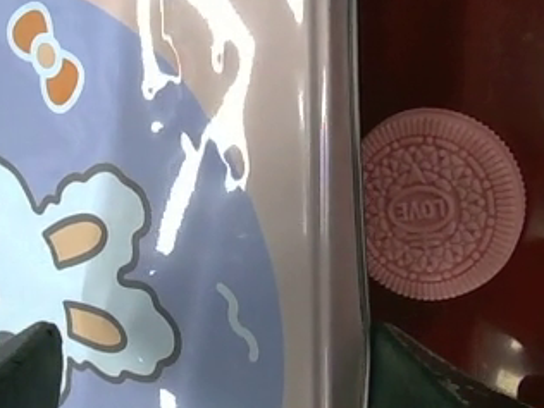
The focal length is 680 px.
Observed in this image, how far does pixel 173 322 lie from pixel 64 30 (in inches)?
2.62

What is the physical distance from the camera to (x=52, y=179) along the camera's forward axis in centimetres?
15.3

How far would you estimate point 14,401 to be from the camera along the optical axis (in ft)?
0.355

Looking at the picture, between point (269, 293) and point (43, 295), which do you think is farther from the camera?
point (43, 295)

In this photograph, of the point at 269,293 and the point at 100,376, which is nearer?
the point at 269,293

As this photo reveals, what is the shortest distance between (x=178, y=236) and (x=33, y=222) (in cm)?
4.3

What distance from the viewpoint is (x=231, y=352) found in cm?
13.7

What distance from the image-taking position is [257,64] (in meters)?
0.123

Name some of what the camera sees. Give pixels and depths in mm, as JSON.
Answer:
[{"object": "pink cookie", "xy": [443, 204], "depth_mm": 159}]

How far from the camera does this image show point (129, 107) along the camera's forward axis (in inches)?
5.46

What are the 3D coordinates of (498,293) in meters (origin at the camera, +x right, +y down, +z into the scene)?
(0.052, 0.021, 0.159)

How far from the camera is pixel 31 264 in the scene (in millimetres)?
161

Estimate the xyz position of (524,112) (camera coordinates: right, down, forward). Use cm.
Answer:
(5.5, -2.0, 15.2)

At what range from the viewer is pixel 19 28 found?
14.9 cm

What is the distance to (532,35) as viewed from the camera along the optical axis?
149 mm

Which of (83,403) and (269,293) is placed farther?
(83,403)

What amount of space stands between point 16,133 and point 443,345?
0.378ft
